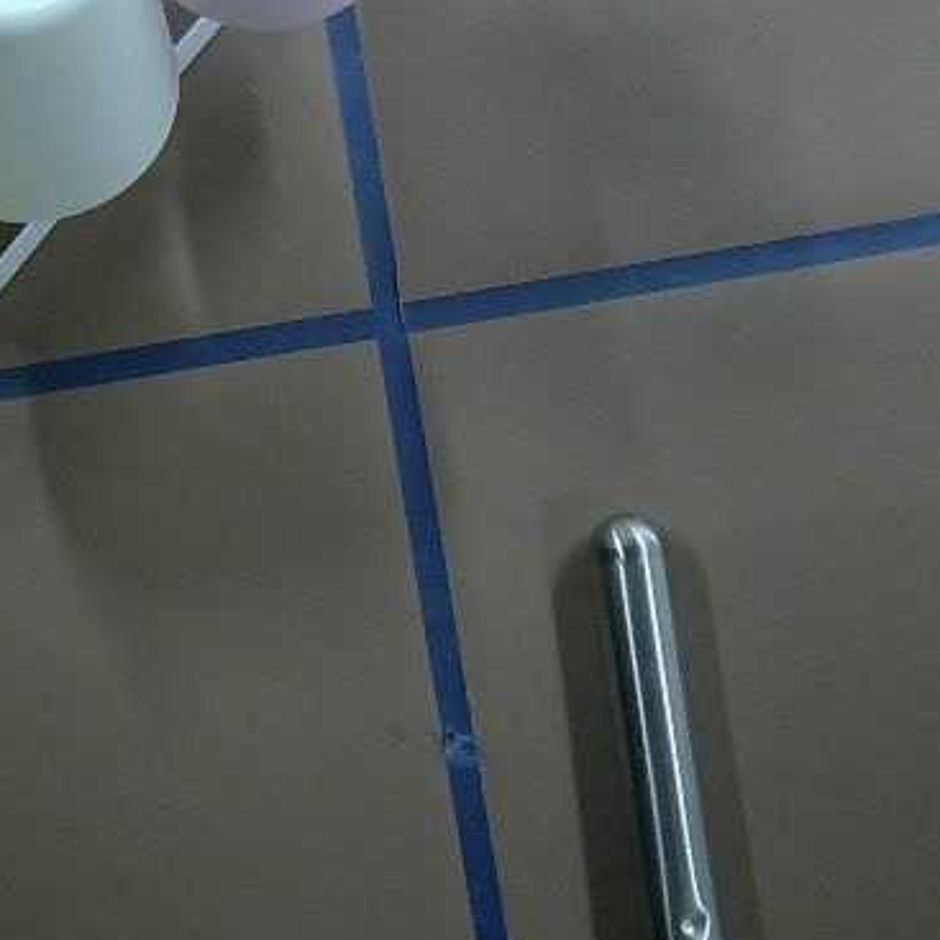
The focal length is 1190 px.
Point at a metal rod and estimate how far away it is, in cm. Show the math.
Position in the image: (626, 544)
Opposite edges: (631, 753), (692, 743)
Apparent span = sqrt((692 - 631)^2 + (753 - 743)^2) = 62 px
Real span: about 1.8 cm
Distance = focal length * real span / apparent span = 1190 * 1.8 / 62 = 34.5 cm
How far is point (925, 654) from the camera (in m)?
0.367
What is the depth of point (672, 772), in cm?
35.0
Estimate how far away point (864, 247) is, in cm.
37.0
